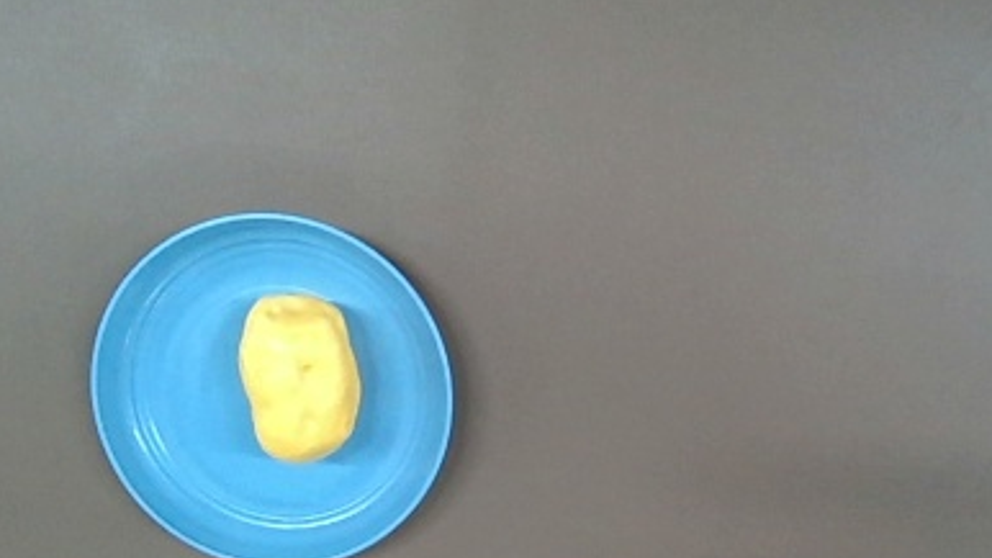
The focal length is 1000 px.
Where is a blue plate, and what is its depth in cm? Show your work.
Location: (170, 407)
Edge pixels: (141, 261), (401, 521)
Size in the image = √((401 − 141)² + (521 − 261)²) = 368 px
True size ≈ 19.8 cm
Depth = focal length × true size / size in the image = 1000 × 19.8 / 368 = 53.8 cm
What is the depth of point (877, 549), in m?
0.589
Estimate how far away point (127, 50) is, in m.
0.529
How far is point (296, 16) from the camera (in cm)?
52.6
